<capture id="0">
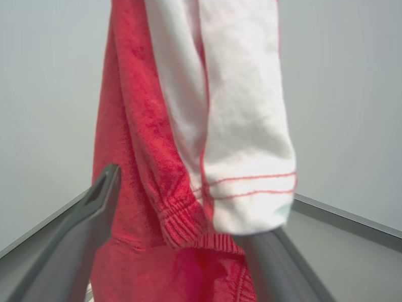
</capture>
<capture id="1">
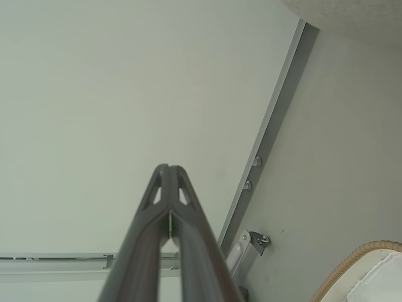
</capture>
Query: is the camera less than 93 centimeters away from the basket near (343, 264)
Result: yes
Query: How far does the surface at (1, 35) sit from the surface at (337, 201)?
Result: 80.7 centimeters
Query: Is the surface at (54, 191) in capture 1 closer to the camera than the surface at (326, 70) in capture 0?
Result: no
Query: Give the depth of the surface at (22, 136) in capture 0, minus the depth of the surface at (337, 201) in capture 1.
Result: -13.1 centimeters
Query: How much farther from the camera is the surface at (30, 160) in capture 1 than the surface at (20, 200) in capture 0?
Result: 10.0 centimeters
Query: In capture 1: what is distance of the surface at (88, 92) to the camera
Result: 56.8 centimeters
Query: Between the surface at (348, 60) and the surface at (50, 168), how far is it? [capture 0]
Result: 67.0 centimeters
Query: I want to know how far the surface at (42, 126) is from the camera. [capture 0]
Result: 49.6 centimeters
